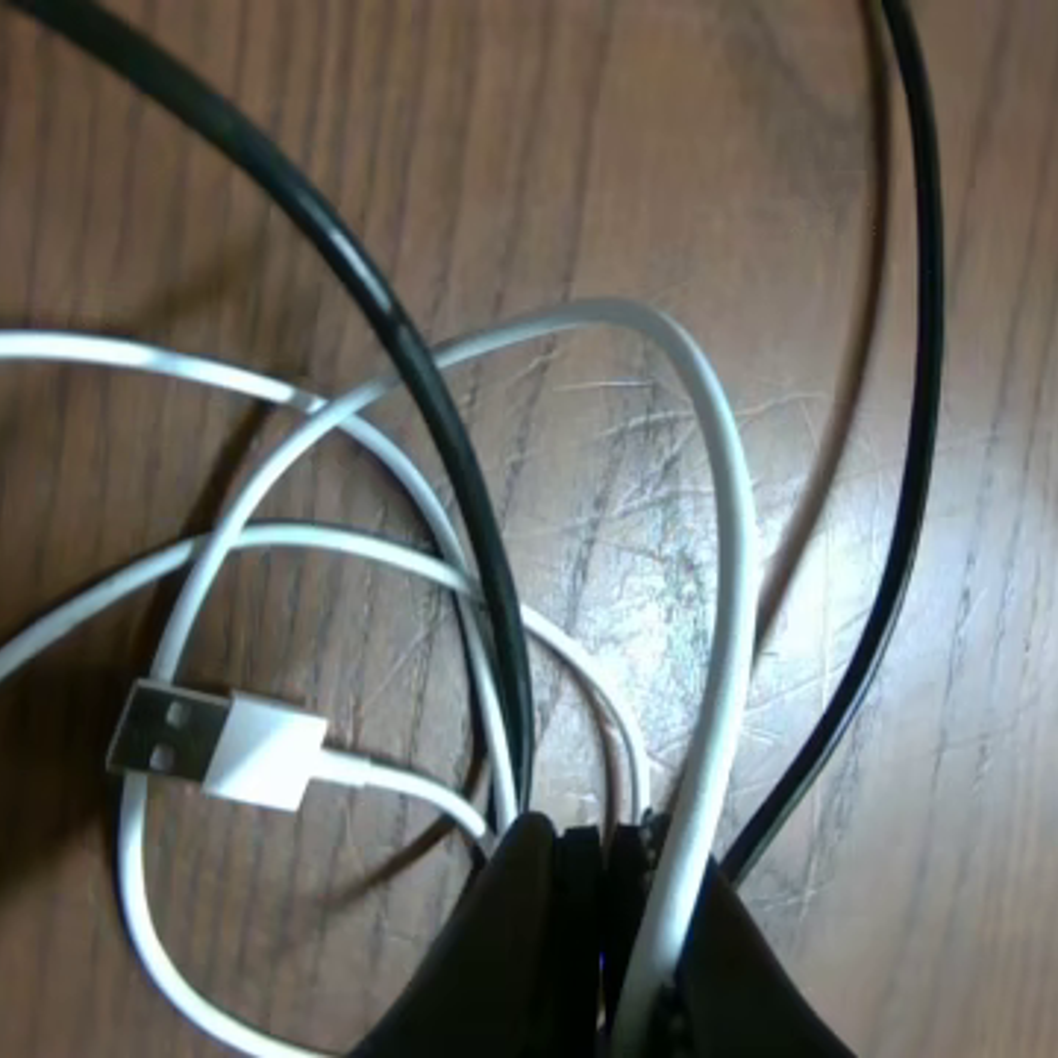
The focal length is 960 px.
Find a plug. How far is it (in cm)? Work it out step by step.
Pixel: (236, 745)
Edge pixels: (213, 795), (238, 693)
Span in pixels = √((238 - 213)² + (795 - 693)²) = 105 px
Real span ≈ 1.4 cm
Distance = focal length × real span / span in pixels = 960 × 1.4 / 105 = 12.8 cm
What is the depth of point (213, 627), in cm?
13.3
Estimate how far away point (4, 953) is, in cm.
12.4
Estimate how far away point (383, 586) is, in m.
0.142
